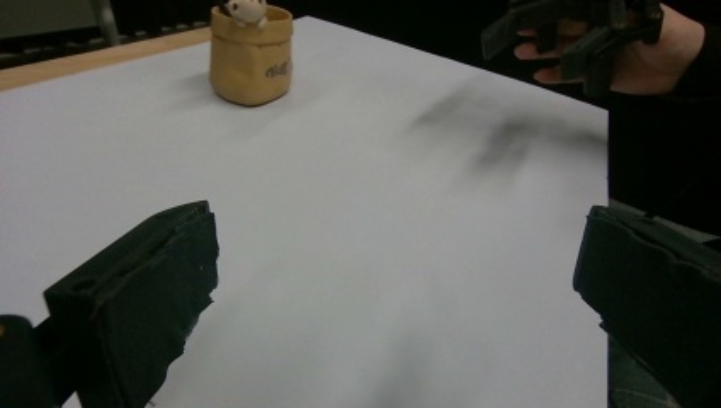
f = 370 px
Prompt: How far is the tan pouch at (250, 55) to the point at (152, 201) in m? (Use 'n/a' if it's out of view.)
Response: around 0.165m

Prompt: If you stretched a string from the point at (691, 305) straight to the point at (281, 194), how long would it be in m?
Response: around 0.235m

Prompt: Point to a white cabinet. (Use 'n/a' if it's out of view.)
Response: n/a

